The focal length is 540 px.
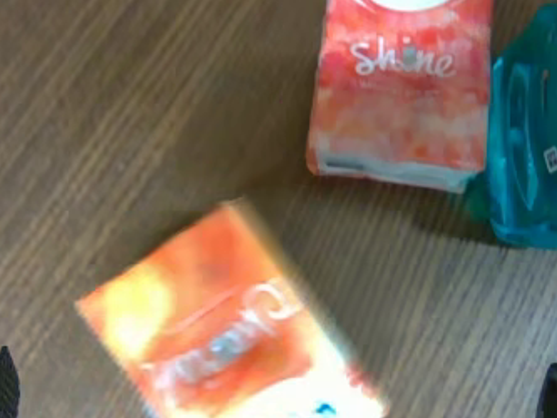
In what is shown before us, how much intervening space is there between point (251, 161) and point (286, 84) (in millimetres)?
31

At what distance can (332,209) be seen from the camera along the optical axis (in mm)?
184

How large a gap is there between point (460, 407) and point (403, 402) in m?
0.02

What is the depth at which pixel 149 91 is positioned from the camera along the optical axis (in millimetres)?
191

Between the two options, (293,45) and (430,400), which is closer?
(430,400)

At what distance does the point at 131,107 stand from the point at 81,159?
2.5 cm

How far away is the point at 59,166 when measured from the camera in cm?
18.4

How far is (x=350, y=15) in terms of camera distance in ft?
0.55

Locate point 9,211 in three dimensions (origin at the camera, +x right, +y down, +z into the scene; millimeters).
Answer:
(-90, 1, 180)

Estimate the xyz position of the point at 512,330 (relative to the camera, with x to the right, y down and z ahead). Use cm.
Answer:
(7.7, 4.0, 17.8)

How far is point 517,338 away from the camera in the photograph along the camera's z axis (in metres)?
0.18

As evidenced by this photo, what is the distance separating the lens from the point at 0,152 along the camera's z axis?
0.18m

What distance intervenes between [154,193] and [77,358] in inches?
2.27

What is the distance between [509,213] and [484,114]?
0.112ft

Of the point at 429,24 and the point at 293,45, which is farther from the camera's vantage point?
the point at 293,45

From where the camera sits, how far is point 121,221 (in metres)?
0.18

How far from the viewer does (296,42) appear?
19.7 centimetres

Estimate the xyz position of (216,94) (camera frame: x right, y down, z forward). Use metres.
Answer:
(-0.022, -0.041, 0.191)

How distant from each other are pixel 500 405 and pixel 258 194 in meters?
0.10

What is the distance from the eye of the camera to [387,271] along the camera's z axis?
0.593 ft
